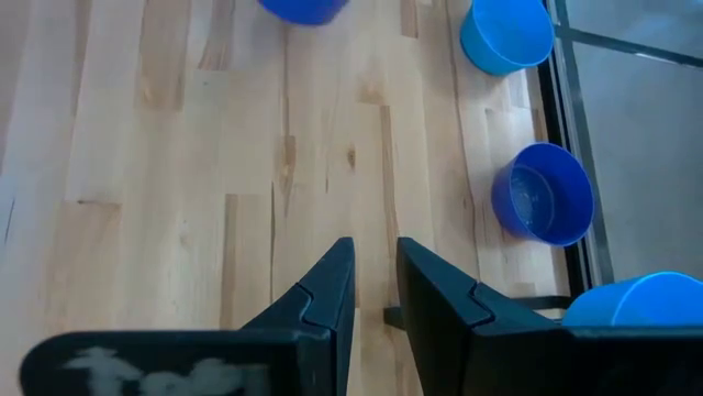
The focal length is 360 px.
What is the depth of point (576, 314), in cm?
22.4
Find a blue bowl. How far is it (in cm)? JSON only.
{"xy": [506, 28], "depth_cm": 47.9}
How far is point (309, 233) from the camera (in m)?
0.357
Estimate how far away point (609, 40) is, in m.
1.901
